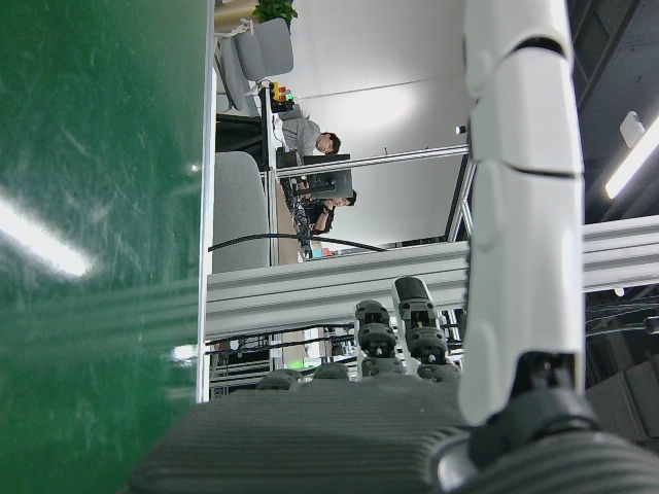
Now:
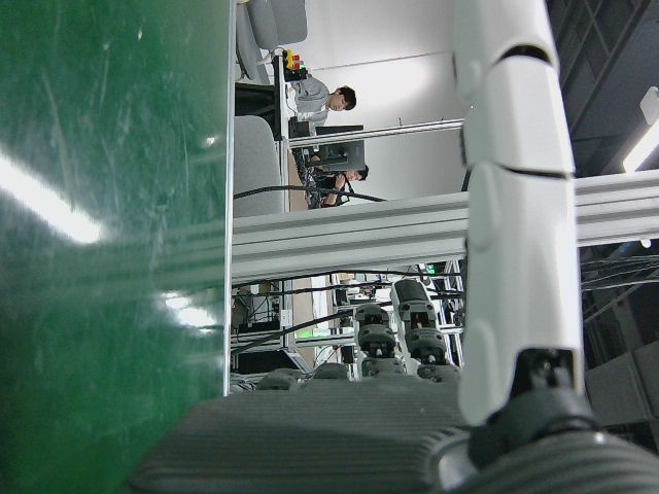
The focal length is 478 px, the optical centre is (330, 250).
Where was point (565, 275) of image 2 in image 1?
on the gripper
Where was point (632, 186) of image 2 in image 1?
[605, 236]
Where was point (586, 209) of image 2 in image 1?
hidden
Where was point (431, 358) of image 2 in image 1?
on the gripper
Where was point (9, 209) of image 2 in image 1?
out of view
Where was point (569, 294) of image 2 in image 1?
on the gripper
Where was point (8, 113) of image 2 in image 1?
out of view
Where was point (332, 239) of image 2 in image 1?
[312, 294]
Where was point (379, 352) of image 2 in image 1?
on the gripper
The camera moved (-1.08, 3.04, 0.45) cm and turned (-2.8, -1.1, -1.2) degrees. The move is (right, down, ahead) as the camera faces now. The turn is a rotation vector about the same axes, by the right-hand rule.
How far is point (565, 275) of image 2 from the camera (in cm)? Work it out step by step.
Same point in image 1: it moves with the camera, so can't triangulate
Depth by eye ~ 6.5 cm
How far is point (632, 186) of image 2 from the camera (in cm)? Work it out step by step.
Same point in image 1: (605, 236)
Lens distortion: small
With the camera's turn undone = (605, 236) rotated by (2.8, 1.1, 1.2) degrees = (619, 218)
Parallax in y = 218 - 186 = 32 px
Pixels from centre = 218 - 250 = -32 px
Depth = (focal length * move down - pixels from centre * move ahead) / parallax = (478 * 3.04 - (-32) * 0.45) / 32 = (1453.12 - (-14.4)) / 32 = 1467.52 / 32 = 45.9 cm
